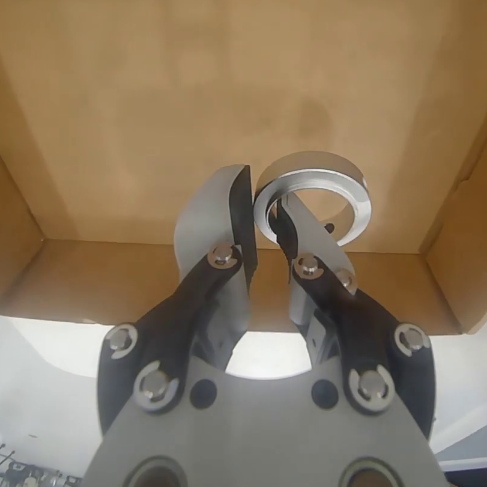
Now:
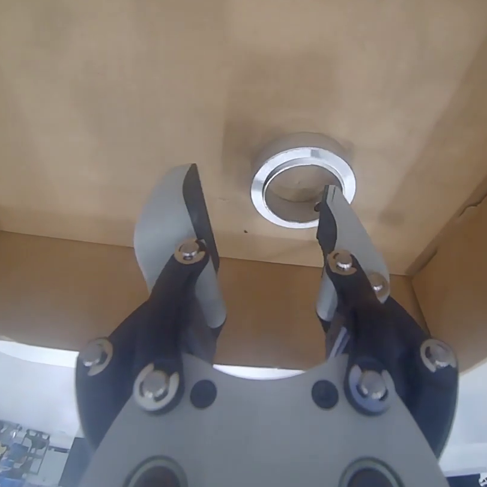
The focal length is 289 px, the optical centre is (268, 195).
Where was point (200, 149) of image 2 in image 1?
[236, 155]
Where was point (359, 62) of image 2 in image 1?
[349, 76]
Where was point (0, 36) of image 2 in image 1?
[92, 85]
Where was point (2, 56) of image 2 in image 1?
[92, 99]
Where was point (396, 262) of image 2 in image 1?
[409, 242]
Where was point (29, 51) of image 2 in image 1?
[113, 94]
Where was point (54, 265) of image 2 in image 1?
[122, 264]
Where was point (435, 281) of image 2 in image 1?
[444, 253]
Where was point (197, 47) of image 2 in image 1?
[231, 79]
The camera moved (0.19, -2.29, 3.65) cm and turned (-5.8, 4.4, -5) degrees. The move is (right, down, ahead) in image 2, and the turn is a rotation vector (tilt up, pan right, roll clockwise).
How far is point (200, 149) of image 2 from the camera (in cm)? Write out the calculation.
Match in image 1: (236, 155)
Lens distortion: small
Corrected for the turn = (236, 155) rotated by (5.8, -4.4, 5) degrees = (217, 120)
Parallax in y = 120 - 149 = -29 px
Pixels from centre = 120 - 195 = -75 px
Depth = (focal length * move down - pixels from centre * move ahead) / parallax = (289 * (-2.29) - (-75) * 3.65) / (-29) = (-661.81 - (-273.75)) / (-29) = -388.06 / (-29) = 13.4 cm
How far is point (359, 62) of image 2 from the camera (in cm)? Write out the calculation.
Match in image 1: (349, 76)
Lens distortion: small
Corrected for the turn = (349, 76) rotated by (5.8, -4.4, 5) degrees = (340, 50)
Parallax in x = 340 - 359 = -19 px
Pixels from centre = 340 - 268 = 72 px
Depth = (focal length * move right - pixels from centre * move ahead) / parallax = (289 * 0.19 - 72 * 3.65) / (-19) = (54.91 - 262.8) / (-19) = -207.89 / (-19) = 10.9 cm
